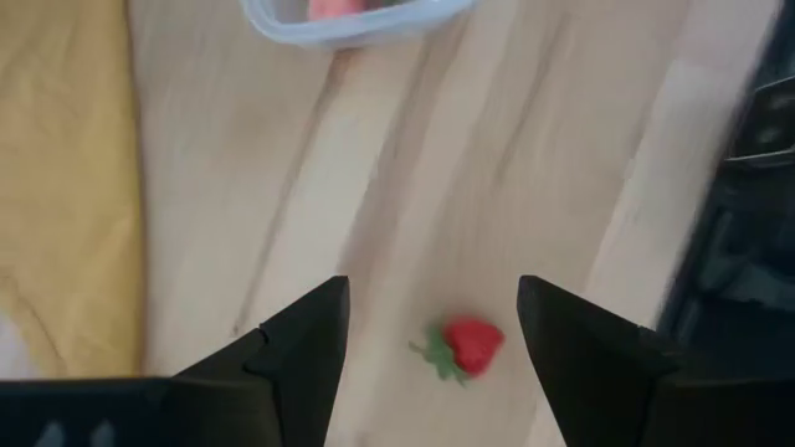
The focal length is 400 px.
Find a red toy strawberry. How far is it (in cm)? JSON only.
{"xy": [465, 340], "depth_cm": 21.3}
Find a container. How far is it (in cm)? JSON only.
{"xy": [311, 31], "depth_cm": 19.7}
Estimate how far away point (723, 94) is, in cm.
22.9
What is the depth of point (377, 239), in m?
0.24
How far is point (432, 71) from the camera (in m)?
0.24
